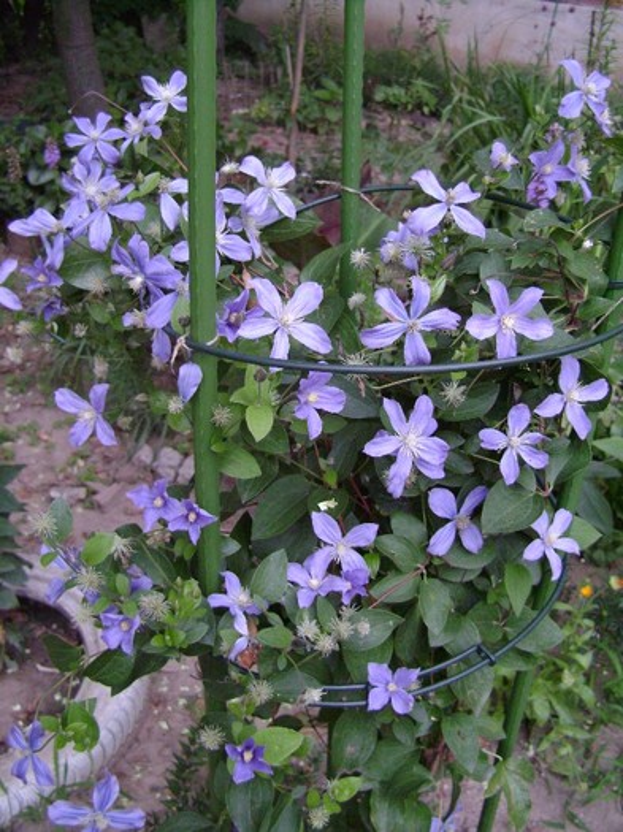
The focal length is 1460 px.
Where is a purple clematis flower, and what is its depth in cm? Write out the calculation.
Location: (409, 444)
Edges: (401, 495), (420, 396)
Apparent size = √((420 − 401)² + (495 − 396)²) = 101 px
Physical size ≈ 7.9 cm
Distance from the camera = focal length × physical size ÷ apparent size = 1460 × 7.9 ÷ 101 = 114.2 cm
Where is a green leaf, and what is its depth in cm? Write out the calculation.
Location: (281, 506)
Edges: (254, 539), (303, 477)
Apparent size = √((303 − 254)² + (539 − 477)²) = 79 px
Physical size ≈ 6.7 cm
Distance from the camera = focal length × physical size ÷ apparent size = 1460 × 6.7 ÷ 79 = 123.8 cm
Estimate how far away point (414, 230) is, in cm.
119.6
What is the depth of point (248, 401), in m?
1.145
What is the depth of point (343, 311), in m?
1.235
